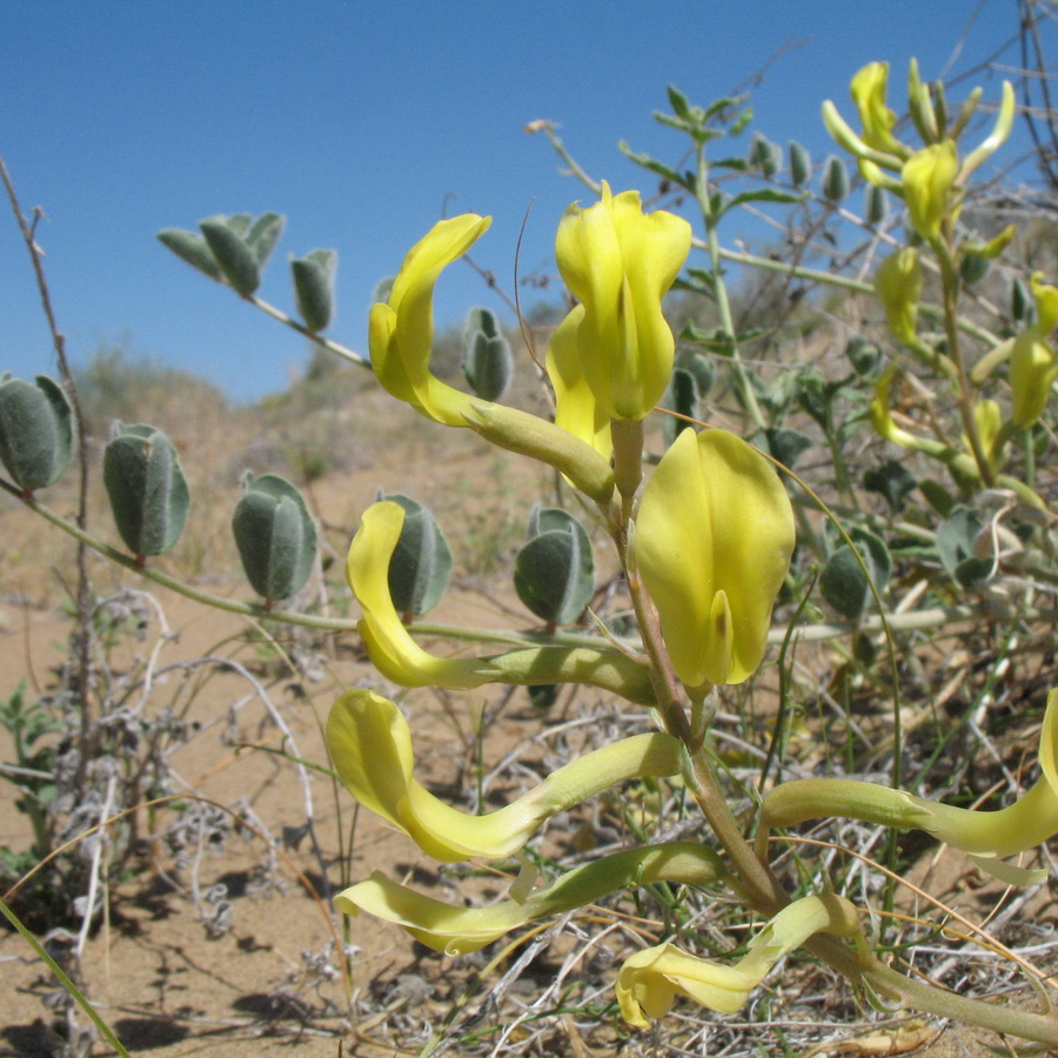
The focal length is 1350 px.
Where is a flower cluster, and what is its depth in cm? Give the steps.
Pixel: (673, 590)
Edges: (609, 188), (658, 1013)
Span in the image = sqrt((658 - 609)^2 + (1013 - 188)^2) = 826 px
Physical span: about 5.8 cm
Distance from the camera = focal length * physical span / span in the image = 1350 * 5.8 / 826 = 9.5 cm
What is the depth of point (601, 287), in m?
0.092
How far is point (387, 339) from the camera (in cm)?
9.5
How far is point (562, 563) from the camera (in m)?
0.143
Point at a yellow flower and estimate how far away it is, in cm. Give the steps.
Pixel: (536, 905)
Edges: (339, 909), (722, 861)
Span in the image = sqrt((722 - 339)^2 + (909 - 861)^2) = 386 px
Physical span: about 2.8 cm
Distance from the camera = focal length * physical span / span in the image = 1350 * 2.8 / 386 = 9.8 cm
